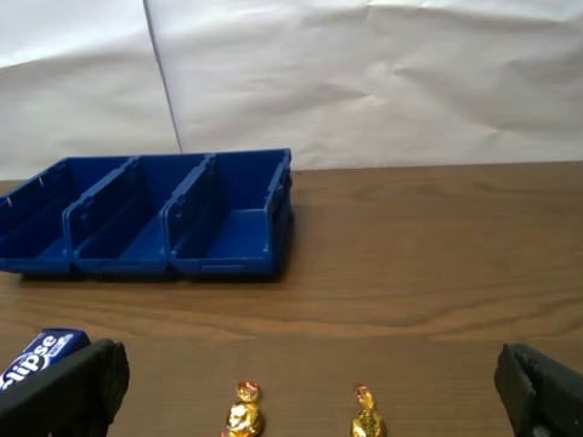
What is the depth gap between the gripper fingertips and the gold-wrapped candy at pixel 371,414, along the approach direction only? 8.6 centimeters in the pointing direction.
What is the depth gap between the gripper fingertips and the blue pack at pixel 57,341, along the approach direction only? 14.5 centimeters in the pointing direction.
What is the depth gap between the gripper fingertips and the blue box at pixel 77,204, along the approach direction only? 25.9 centimeters in the pointing direction.
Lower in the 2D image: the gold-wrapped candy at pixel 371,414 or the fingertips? The gold-wrapped candy at pixel 371,414 is lower in the 2D image.
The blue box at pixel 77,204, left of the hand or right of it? Going by the photo, left.
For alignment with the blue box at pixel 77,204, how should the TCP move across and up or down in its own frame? The in-plane displacement from the gripper axis to the blue box at pixel 77,204 amounts to 23.1 centimeters left and 8.8 centimeters down.
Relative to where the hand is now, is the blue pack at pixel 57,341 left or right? Looks like left.
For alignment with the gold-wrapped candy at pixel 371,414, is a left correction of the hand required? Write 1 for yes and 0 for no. 0
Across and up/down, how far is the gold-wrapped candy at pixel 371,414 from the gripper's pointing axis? Move 3.2 centimeters right and 14.5 centimeters down.
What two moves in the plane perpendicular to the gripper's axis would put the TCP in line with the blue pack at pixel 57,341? Move the gripper 20.0 centimeters left and 14.9 centimeters down.
